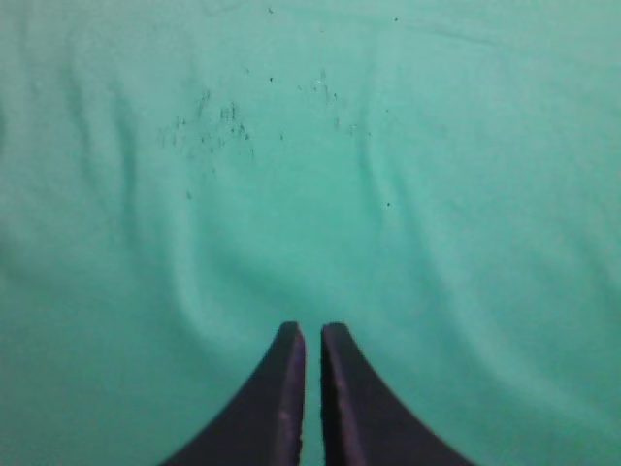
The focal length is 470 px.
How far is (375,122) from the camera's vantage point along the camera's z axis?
11.97 inches

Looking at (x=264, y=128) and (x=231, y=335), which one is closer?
(x=231, y=335)

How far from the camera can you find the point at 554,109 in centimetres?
30.3

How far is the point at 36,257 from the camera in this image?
28.1 cm

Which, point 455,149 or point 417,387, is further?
point 455,149

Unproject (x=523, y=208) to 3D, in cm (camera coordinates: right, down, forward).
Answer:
(12.5, -0.5, 28.4)

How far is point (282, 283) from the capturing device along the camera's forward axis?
0.27 meters

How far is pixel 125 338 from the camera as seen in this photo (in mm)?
266

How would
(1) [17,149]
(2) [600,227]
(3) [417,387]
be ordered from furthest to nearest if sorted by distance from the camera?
(1) [17,149]
(2) [600,227]
(3) [417,387]

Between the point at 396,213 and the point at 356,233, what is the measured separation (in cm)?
2.7

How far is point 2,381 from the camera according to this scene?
26.0 centimetres

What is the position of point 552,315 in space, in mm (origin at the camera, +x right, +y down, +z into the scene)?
(133, 55, 265)

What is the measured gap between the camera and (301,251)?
11.01 inches

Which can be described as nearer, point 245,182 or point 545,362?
point 545,362

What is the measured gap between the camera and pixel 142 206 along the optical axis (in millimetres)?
290

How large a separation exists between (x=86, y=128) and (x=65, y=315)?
0.386ft

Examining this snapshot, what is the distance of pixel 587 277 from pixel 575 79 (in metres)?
0.13

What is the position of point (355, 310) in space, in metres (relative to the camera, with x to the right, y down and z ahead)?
(0.024, 0.053, 0.269)

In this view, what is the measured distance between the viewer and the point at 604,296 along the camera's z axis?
267 mm

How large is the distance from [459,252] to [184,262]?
160 millimetres

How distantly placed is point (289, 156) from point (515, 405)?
0.19m

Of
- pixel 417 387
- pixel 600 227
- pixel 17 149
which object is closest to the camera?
pixel 417 387

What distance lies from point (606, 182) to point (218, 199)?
23.4 cm
